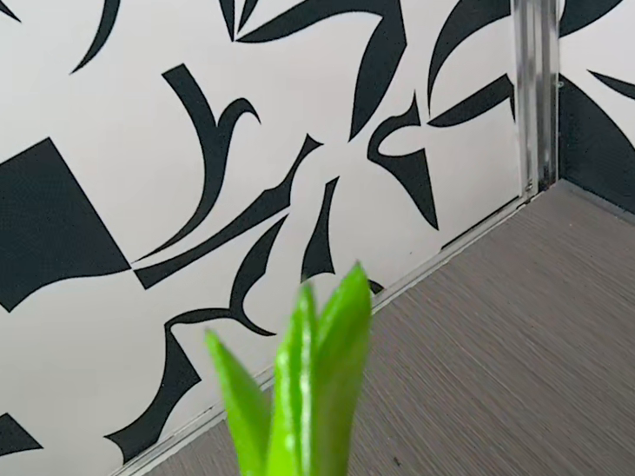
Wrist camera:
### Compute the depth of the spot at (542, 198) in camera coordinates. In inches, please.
26 inches.

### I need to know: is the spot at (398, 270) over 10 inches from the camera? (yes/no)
Yes.

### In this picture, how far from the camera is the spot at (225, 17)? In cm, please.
49 centimetres.

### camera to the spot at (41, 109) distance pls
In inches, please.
18 inches.

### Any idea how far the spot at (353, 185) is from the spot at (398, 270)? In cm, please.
14 centimetres.

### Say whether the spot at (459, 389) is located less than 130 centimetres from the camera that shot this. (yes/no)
Yes.

